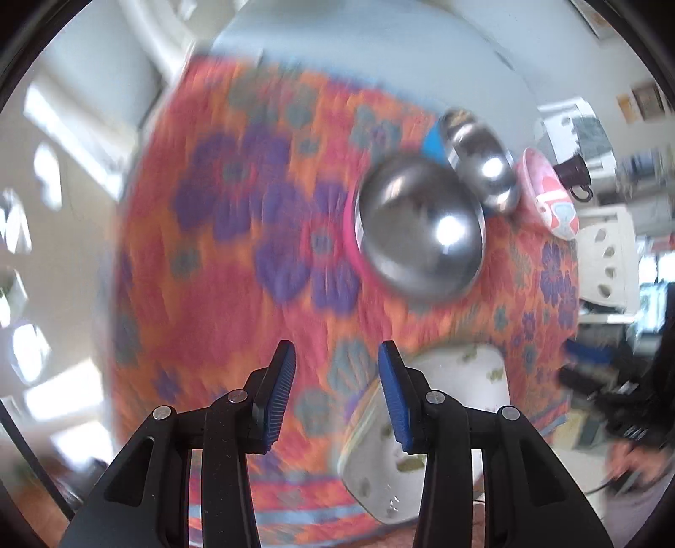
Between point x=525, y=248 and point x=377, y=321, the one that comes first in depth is point x=377, y=321.
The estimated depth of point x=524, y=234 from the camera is thirty-two centimetres.
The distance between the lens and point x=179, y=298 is seventeen centimetres.
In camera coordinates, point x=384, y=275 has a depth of sixteen centimetres.
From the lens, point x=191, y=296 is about seventeen centimetres away.
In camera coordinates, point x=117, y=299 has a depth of fifteen centimetres.
